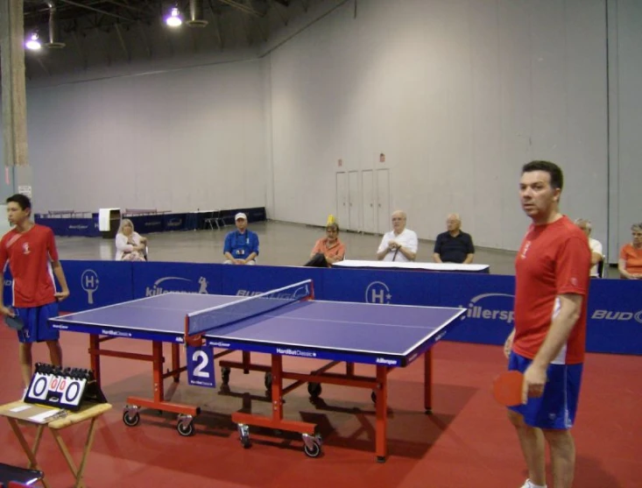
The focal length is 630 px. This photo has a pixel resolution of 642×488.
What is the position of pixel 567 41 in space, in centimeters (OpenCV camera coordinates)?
(482, -395, 1227)

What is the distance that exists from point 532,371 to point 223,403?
3561 mm

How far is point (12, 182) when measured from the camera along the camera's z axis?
11.2m

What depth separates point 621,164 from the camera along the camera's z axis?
11.4 m

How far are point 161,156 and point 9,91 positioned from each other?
58.1ft

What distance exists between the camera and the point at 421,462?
4.39 meters

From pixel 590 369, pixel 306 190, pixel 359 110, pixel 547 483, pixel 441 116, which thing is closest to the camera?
pixel 547 483

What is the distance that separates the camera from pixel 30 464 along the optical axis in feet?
13.5

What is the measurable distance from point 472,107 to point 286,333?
11.6 metres

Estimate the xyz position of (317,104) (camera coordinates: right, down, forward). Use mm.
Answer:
(-125, -4986, 22531)

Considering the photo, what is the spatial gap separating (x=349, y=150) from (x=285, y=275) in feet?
41.9

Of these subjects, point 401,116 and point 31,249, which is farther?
point 401,116

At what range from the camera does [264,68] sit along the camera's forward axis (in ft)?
87.7

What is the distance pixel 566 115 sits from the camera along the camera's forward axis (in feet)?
40.6

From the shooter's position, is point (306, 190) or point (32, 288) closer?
point (32, 288)

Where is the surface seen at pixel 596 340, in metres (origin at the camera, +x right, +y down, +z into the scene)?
(3.17, 1.11, 7.23)

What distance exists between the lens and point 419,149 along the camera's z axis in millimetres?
17188

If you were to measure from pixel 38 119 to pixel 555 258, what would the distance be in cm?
3382

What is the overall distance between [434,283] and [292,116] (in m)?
17.7

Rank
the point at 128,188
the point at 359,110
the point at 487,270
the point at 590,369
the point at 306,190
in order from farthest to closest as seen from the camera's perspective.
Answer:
the point at 128,188
the point at 306,190
the point at 359,110
the point at 487,270
the point at 590,369

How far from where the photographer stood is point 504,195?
14000 mm

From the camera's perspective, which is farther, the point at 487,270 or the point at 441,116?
the point at 441,116

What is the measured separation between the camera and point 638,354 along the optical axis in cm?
707
